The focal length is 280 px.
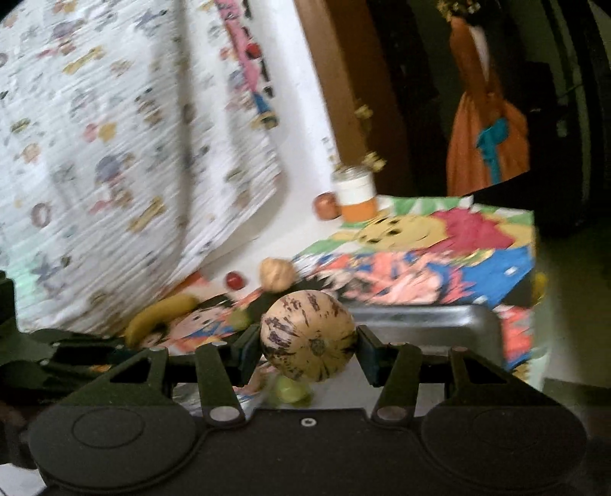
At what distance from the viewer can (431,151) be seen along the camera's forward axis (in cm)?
72.8

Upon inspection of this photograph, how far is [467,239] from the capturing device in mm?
390

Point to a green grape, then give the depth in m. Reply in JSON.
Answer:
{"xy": [290, 391], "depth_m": 0.224}

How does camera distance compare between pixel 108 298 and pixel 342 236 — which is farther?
pixel 342 236

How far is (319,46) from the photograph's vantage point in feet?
1.607

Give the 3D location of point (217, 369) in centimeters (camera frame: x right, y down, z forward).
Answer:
(-2.7, 3.2, 7.8)

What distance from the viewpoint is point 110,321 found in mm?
351

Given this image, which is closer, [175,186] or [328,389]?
[328,389]

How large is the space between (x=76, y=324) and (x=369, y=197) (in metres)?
0.562

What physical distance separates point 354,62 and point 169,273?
571 millimetres

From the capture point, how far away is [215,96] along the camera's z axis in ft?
1.407

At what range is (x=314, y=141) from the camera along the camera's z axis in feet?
2.086

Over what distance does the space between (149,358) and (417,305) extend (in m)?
0.255

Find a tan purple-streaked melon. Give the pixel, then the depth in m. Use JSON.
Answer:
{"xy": [307, 334], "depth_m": 0.119}

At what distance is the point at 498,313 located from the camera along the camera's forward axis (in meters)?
0.222

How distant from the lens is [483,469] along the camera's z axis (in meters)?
0.032

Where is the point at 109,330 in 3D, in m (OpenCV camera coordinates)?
(-0.307, 0.104, 0.353)

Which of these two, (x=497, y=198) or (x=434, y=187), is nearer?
(x=434, y=187)

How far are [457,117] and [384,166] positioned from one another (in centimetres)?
37.1

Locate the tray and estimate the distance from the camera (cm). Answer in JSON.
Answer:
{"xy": [438, 320], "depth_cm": 25.7}
